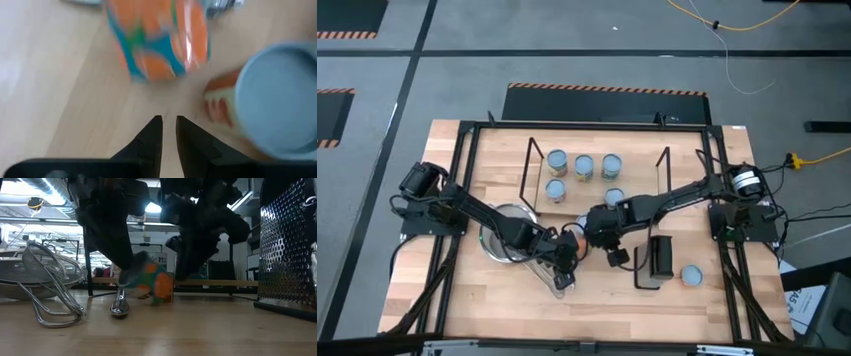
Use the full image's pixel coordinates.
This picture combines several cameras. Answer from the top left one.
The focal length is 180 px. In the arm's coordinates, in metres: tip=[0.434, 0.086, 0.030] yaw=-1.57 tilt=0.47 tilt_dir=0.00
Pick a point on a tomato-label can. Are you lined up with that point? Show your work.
Tomato-label can: pixel (279, 102)
Where the gripper would land: (164, 124)
Error right in the image ≈ 0.067 m
Error up in the image ≈ 0.015 m
Image right, in the arm's axes = (cos(yaw), sin(yaw)) = (cos(-1.57), sin(-1.57)) = (0.001, -1.000)
Image up, in the arm's axes = (-sin(yaw), cos(yaw)) = (1.000, 0.001)
Move = error right × image right + error up × image up = 0.067 × (0.001, -1.000) + 0.015 × (1.000, 0.001) = (0.015, -0.067) m
Goal = tip + move = (0.434, 0.086) + (0.015, -0.067) = (0.449, 0.019) m
Distance to move = √(0.015² + (-0.067)²) = 0.069 m
Lined up (within 0.02 m)? 0.069 ≥ 0.02, so no
